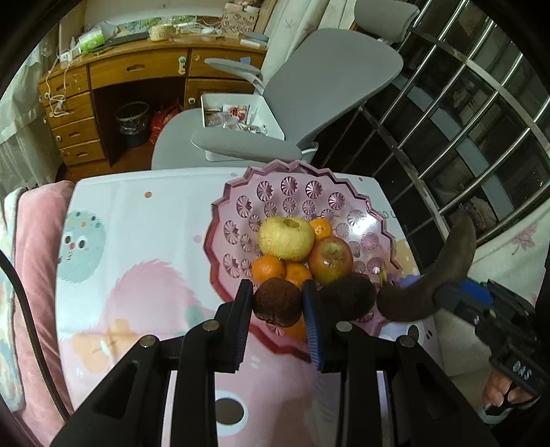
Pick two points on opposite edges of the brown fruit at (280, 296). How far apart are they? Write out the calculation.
Actual size: about 2.7 cm
Endpoints: (271, 324), (286, 279)
Size in pixels = sqrt((286 - 271)^2 + (324 - 279)^2) = 47 px
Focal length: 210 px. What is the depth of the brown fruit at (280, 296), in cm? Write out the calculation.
Distance = focal length * actual size / size in pixels = 210 * 2.7 / 47 = 12.1 cm
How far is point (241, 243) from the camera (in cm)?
26.4
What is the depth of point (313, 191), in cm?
33.2
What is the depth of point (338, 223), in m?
0.338
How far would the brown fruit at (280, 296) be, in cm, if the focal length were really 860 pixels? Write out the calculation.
Distance = focal length * actual size / size in pixels = 860 * 2.7 / 47 = 49.4 cm
